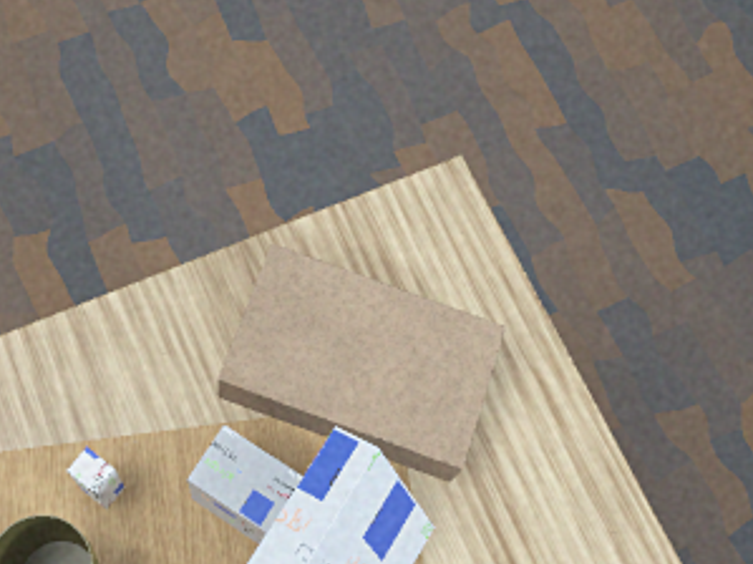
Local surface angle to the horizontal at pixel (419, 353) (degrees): 0°
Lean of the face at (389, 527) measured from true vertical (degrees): 28°
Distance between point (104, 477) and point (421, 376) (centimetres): 24.8 cm
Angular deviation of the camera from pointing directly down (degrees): 20°
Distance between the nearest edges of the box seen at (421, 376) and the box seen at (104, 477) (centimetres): 10.1 cm
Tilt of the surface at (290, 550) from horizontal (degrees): 28°
